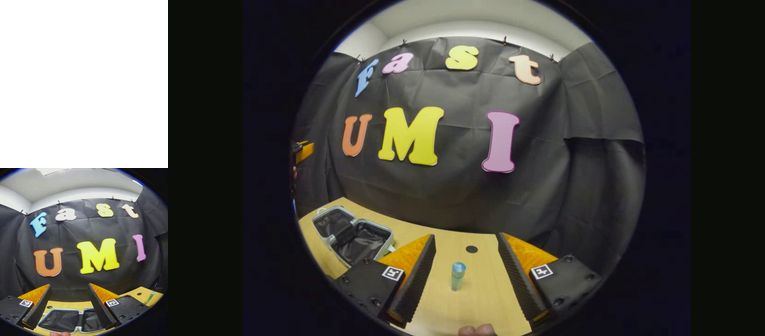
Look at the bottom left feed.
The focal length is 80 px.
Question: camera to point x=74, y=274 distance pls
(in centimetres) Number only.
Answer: 53.3

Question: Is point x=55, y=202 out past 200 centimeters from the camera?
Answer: no

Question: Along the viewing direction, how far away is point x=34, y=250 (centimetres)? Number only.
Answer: 56.5

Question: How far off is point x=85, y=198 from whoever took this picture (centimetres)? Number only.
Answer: 72.2

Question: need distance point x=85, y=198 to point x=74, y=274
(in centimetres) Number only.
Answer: 101.7

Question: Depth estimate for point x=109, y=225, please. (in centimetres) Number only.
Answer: 61.5

